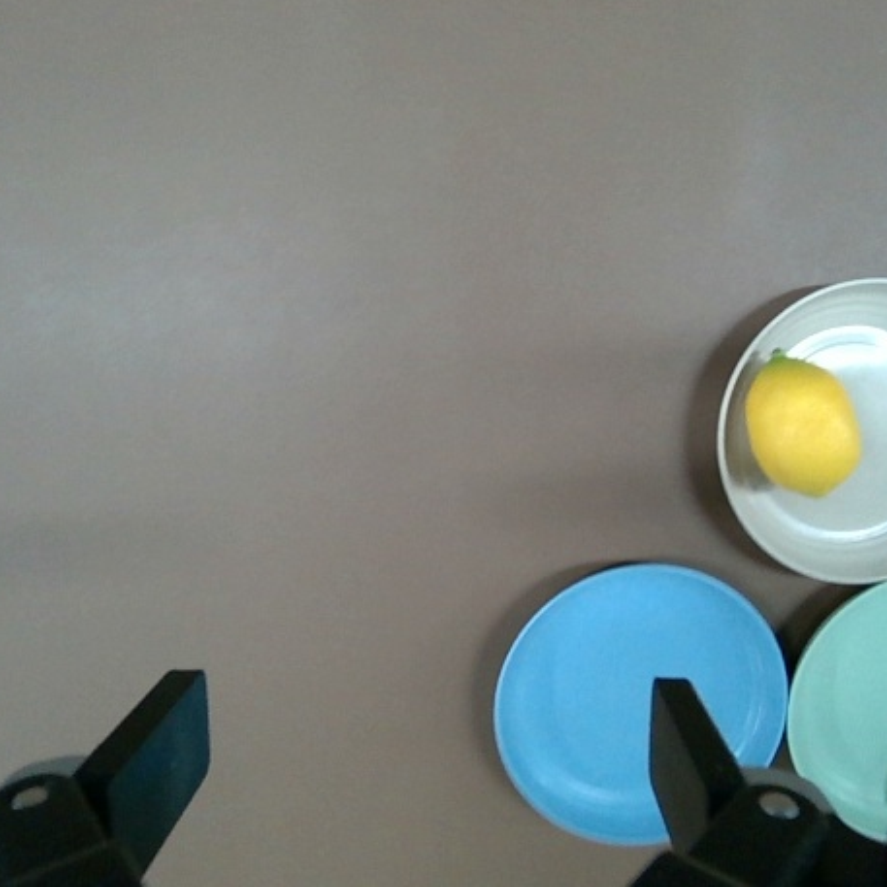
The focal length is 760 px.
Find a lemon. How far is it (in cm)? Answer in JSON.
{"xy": [802, 412], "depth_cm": 43.8}
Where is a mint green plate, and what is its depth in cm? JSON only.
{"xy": [880, 672], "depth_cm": 52.2}
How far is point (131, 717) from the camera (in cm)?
13.0
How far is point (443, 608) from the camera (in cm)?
51.2
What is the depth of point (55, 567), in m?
0.497
